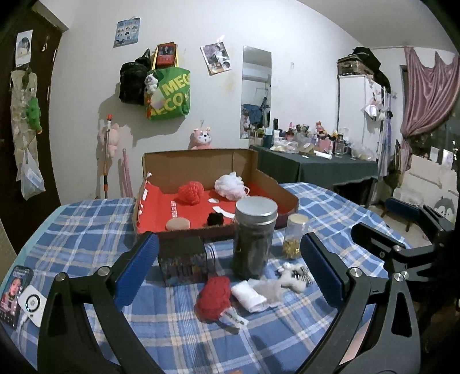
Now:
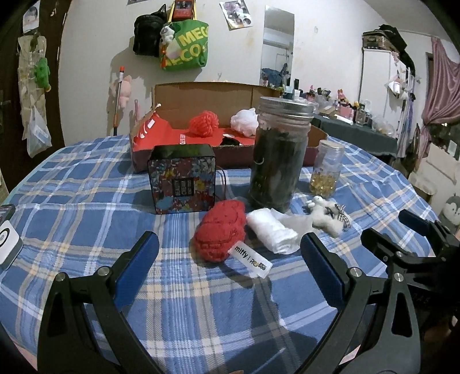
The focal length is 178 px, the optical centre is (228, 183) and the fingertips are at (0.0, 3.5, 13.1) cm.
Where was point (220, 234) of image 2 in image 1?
[214, 304]
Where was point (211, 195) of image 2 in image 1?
[205, 273]
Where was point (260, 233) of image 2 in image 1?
[240, 300]
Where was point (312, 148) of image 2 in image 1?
[283, 215]
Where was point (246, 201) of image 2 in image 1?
[231, 272]
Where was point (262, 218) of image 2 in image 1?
[242, 290]
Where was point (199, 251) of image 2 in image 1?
[201, 313]
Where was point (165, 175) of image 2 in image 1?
[171, 265]
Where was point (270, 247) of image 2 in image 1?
[247, 309]
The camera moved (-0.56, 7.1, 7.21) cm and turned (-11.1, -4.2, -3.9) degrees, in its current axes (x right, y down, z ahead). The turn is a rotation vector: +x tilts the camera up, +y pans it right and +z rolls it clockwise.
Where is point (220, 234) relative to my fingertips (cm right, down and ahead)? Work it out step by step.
In image 1: (214, 304)
Lens distortion: too large to triangulate
Depth ≈ 13.7 cm
Right of the camera = (x - centre x) * depth / focal length = (220 - 228) * 13.7 / 178 = -0.6 cm
Down from the camera = (y - centre y) * depth / focal length = (234 - 183) * 13.7 / 178 = 3.9 cm
From the fingertips = (right, down, depth) - fingertips = (-0.6, 3.9, 13.7) - (0.0, 3.5, 13.1) = (-0.6, 0.4, 0.6) cm
Between the fingers? yes
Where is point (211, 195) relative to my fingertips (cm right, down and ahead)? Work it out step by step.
In image 1: (205, 273)
Lens distortion: too large to triangulate
Depth ≈ 19.3 cm
Right of the camera = (x - centre x) * depth / focal length = (211 - 228) * 19.3 / 178 = -1.8 cm
Down from the camera = (y - centre y) * depth / focal length = (195 - 183) * 19.3 / 178 = 1.3 cm
From the fingertips = (right, down, depth) - fingertips = (-1.8, 1.3, 19.3) - (0.0, 3.5, 13.1) = (-1.8, -2.2, 6.2) cm
Between the fingers? no
